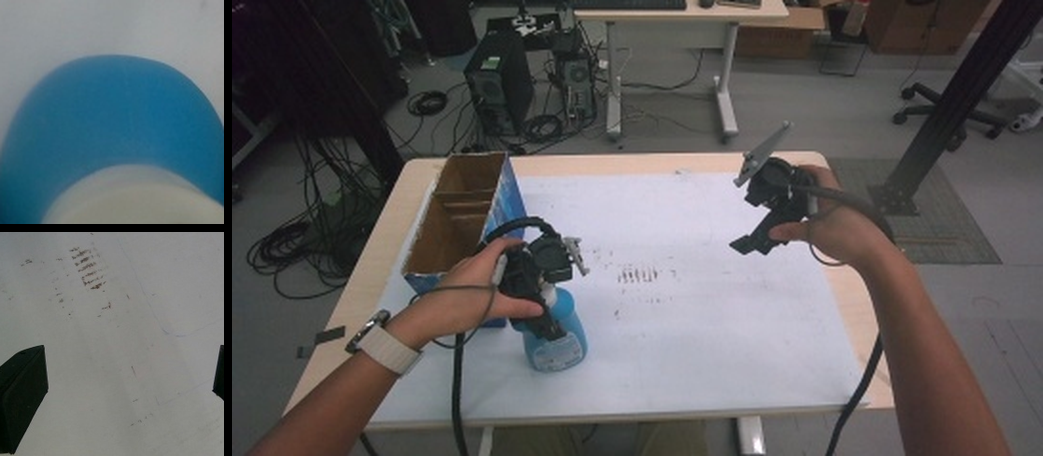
Is the spot at [155, 41] at less than 39 cm from the camera? True or false?
true
Distance from the spot at [44, 50] to the spot at [5, 110]? Measure in cm. A rough figure will do.
around 5 cm
Give me the depth of the spot at [44, 50]. Measure in cm. A rough figure will do.
around 22 cm
Check whether the distance from the camera to the spot at [97, 13] is below 10 cm. True or false?
false
